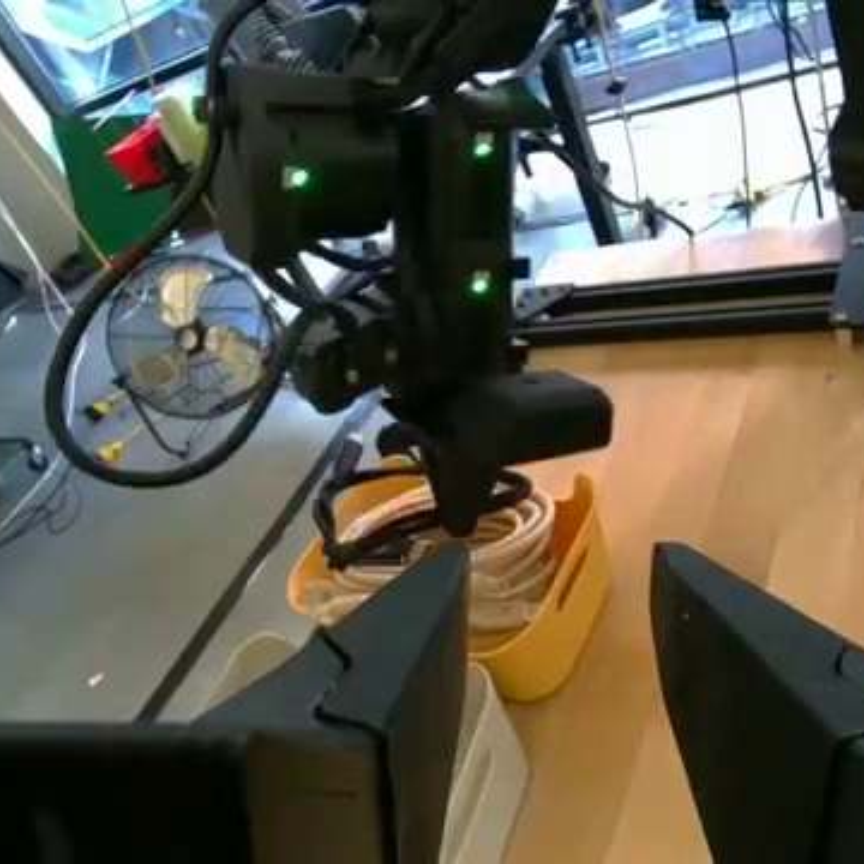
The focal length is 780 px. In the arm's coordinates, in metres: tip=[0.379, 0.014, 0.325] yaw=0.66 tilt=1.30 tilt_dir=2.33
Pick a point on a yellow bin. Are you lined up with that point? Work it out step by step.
Yellow bin: pixel (558, 598)
Where the gripper would land if lowered vertically: below the picture
Error right in the picture ≈ -0.062 m
Error up in the picture ≈ 0.237 m
Picture right, in the arm's axes = (cos(yaw), sin(yaw)) = (cos(0.66), sin(0.66)) = (0.790, 0.613)
Picture up, in the arm's axes = (-sin(yaw), cos(yaw)) = (-0.613, 0.790)
Move = error right · picture right + error up · picture up = -0.062 · (0.790, 0.613) + 0.237 · (-0.613, 0.790) = (-0.194, 0.149) m
Goal = tip + move = (0.379, 0.014) + (-0.194, 0.149) = (0.185, 0.163) m
Length of the move = √((-0.194)² + 0.149²) = 0.245 m
Lined up (within 0.02 m)? 0.245 ≥ 0.02, so no
